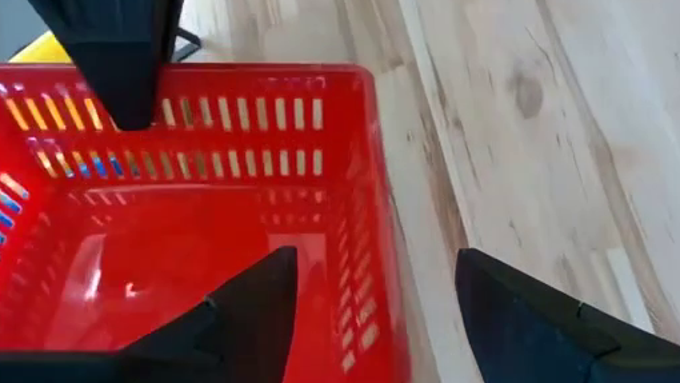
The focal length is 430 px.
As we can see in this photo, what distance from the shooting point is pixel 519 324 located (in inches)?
2.97

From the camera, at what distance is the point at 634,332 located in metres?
0.064

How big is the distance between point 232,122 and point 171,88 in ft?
0.080

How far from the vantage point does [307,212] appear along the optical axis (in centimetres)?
19.1

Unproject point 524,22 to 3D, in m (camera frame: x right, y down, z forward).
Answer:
(0.127, -0.117, 0.294)

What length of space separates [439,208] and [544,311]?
0.801ft

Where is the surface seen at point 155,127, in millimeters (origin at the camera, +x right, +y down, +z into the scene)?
(-72, -25, 168)

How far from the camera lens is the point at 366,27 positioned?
0.355m

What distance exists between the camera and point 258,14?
1.355 ft

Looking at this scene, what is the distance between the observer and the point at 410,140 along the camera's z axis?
1.074 feet

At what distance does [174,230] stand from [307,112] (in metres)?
0.078

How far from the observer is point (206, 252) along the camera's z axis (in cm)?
18.3

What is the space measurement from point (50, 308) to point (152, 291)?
0.040m

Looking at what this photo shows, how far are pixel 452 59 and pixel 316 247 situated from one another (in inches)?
7.91

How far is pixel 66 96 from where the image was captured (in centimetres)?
15.7

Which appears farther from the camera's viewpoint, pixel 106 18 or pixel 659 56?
pixel 659 56

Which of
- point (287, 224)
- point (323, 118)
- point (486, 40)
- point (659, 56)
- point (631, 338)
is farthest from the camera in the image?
point (486, 40)

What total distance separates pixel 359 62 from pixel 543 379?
318 mm

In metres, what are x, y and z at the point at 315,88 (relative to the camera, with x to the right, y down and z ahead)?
(-0.009, -0.037, 0.156)

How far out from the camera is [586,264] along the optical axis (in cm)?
26.4

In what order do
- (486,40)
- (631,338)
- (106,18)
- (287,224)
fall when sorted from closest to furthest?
(631,338) < (106,18) < (287,224) < (486,40)

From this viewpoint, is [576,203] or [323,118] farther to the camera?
[576,203]
